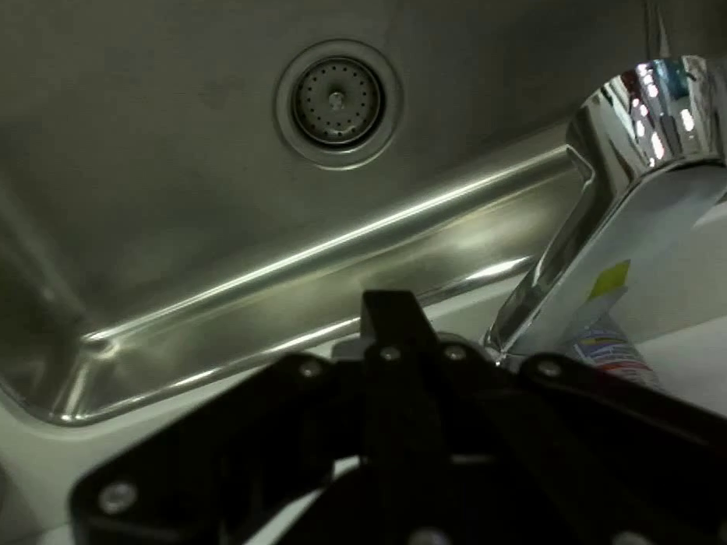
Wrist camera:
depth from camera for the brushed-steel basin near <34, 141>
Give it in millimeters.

526 mm

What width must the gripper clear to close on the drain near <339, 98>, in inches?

4.3 in

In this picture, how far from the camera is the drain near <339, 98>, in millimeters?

509 mm

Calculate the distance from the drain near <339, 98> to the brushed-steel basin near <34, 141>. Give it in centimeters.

28.1 cm

